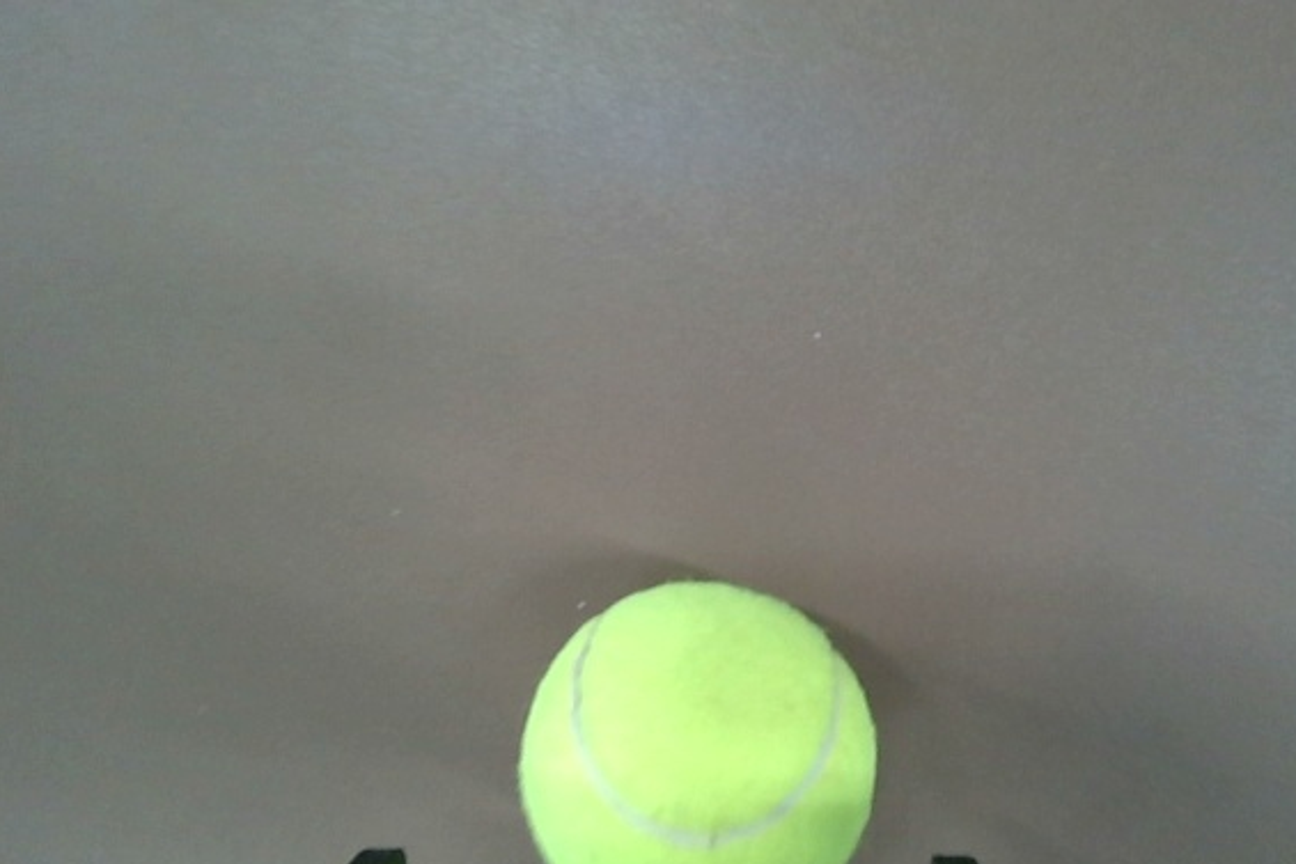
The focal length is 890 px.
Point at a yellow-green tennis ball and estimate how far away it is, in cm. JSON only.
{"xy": [700, 745], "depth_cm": 15.0}
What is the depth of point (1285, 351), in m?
0.17
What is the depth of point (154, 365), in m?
0.19
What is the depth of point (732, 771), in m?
0.15
